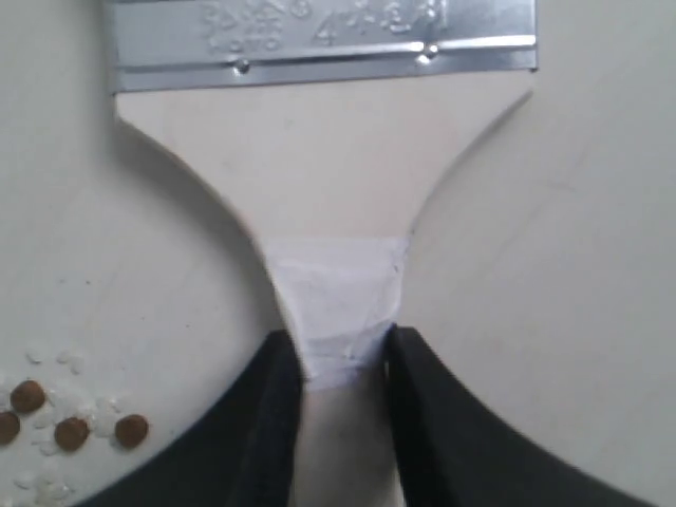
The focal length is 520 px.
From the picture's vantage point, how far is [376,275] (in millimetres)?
117

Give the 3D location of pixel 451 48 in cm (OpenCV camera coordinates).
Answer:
(2.6, -4.0, 11.6)

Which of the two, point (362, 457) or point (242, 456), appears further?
point (362, 457)

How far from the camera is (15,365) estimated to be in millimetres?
132

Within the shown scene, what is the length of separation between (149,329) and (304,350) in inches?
1.63

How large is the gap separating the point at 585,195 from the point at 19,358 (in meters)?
0.143

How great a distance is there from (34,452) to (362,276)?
0.314 ft

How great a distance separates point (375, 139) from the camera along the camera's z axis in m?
0.117

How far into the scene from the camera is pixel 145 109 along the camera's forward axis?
11.5 cm

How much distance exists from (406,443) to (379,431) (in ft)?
0.076

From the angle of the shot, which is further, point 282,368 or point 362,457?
point 362,457

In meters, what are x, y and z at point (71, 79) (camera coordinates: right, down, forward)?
(-0.063, -0.036, 0.124)

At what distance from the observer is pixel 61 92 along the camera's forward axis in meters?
0.125

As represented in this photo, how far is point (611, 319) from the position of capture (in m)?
0.124

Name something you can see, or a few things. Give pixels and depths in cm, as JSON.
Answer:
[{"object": "silver ferrule", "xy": [322, 53], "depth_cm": 11.5}, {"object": "paint brush", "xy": [316, 180], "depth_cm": 11.8}]

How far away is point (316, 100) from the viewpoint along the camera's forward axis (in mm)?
117

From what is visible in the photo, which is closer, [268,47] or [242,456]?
[242,456]

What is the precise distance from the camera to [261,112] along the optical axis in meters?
0.116
